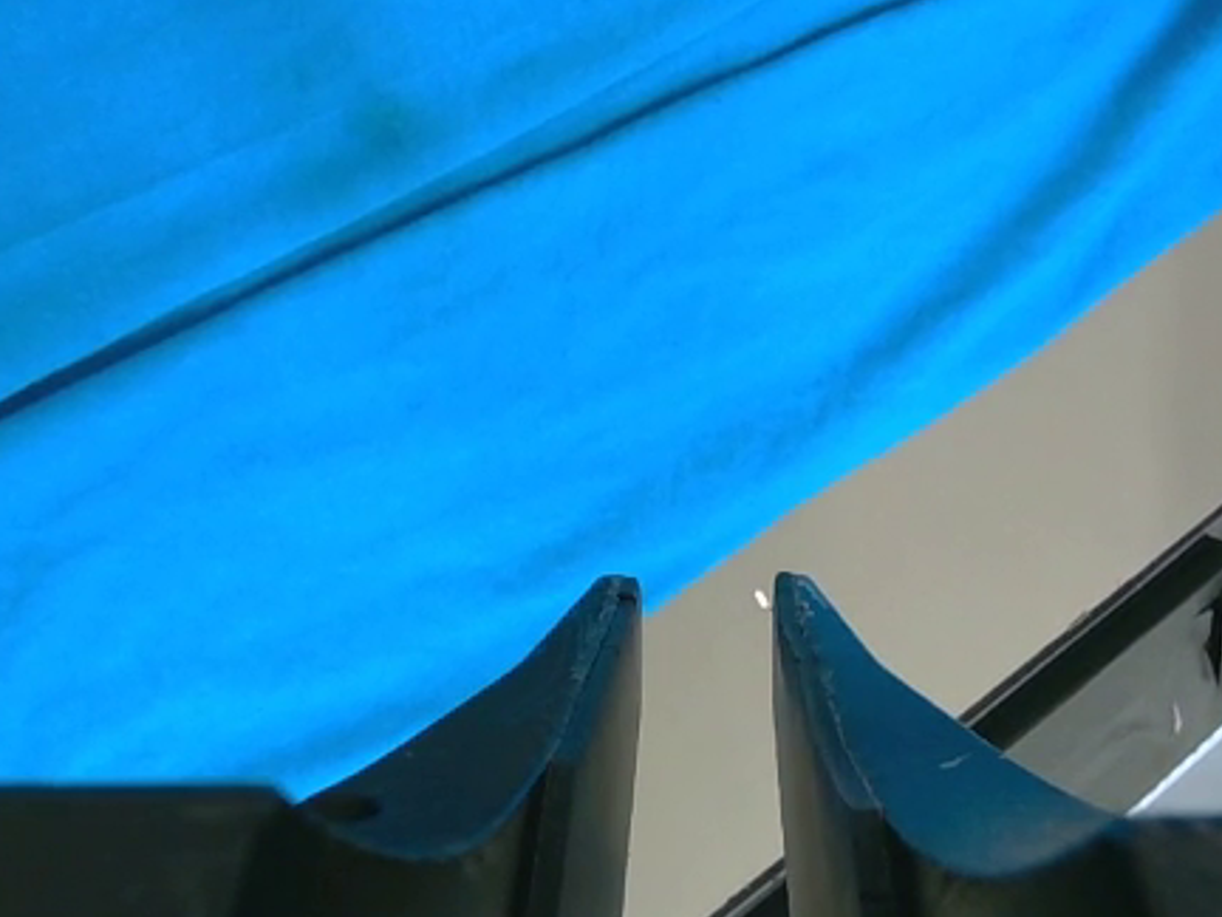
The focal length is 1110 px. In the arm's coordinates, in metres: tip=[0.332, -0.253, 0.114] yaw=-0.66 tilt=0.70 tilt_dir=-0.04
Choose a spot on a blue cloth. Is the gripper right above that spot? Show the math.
Blue cloth: pixel (388, 210)
Going straight down, the gripper lands at: (440, 375)
Offset right in the image: about -0.006 m
Offset up in the image: about 0.034 m
Image right, in the arm's axes = (cos(yaw), sin(yaw)) = (cos(-0.66), sin(-0.66)) = (0.790, -0.613)
Image up, in the arm's axes = (-sin(yaw), cos(yaw)) = (0.613, 0.790)
Move = offset right * image right + offset up * image up = -0.006 * (0.790, -0.613) + 0.034 * (0.613, 0.790) = (0.016, 0.031) m
Target = tip + move = (0.332, -0.253) + (0.016, 0.031) = (0.348, -0.222) m
Length of the move = sqrt(0.016^2 + 0.031^2) = 0.035 m
Lined up (within 0.02 m)? 0.035 >= 0.02, so no
